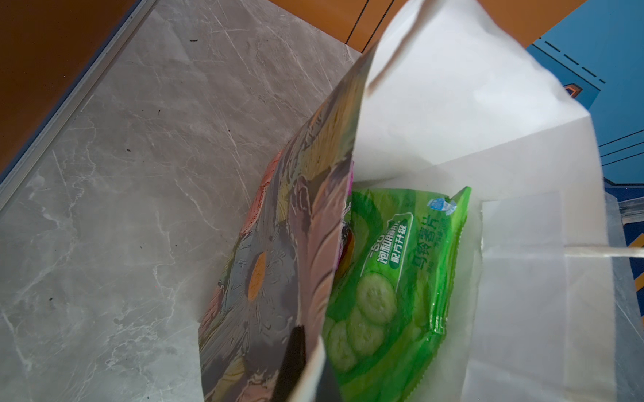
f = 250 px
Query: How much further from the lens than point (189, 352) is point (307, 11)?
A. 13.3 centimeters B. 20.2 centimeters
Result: B.
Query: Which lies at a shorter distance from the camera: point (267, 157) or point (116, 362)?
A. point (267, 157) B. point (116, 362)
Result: B.
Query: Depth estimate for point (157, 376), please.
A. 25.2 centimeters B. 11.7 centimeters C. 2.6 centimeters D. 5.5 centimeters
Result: A.
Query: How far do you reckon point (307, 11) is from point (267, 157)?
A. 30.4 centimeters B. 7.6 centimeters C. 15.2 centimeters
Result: A.
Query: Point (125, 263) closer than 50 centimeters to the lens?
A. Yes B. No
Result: A.
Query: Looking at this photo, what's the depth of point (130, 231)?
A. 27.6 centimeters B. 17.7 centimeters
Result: A.
